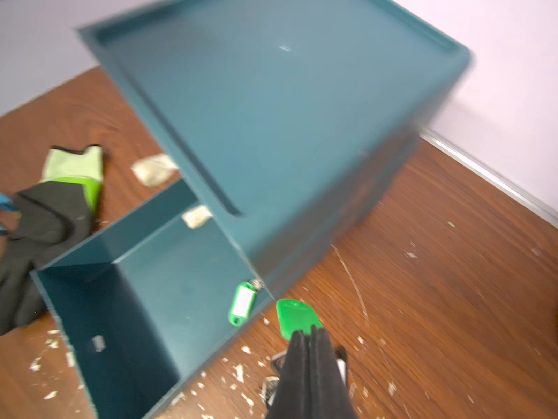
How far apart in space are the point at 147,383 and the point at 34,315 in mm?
160

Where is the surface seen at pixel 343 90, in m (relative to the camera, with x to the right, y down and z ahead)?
(0.043, -0.073, 0.153)

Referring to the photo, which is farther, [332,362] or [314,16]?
[314,16]

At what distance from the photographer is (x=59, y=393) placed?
281 mm

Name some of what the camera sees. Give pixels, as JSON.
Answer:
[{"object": "green tag", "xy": [295, 315]}]

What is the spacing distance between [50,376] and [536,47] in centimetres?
66.2

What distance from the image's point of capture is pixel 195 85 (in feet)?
0.515

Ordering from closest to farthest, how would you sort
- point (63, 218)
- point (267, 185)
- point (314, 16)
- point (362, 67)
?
point (267, 185)
point (362, 67)
point (314, 16)
point (63, 218)

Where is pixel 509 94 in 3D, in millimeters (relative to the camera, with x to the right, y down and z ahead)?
(311, -145, 292)

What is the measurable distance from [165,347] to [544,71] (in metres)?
0.550

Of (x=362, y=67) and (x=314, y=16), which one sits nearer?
(x=362, y=67)

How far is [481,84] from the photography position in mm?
309

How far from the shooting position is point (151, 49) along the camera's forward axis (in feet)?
0.561

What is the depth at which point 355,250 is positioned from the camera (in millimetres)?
345

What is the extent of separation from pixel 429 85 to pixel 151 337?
0.374 meters

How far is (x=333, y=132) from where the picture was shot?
0.139 m

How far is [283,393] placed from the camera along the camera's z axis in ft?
0.205

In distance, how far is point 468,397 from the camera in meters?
0.264
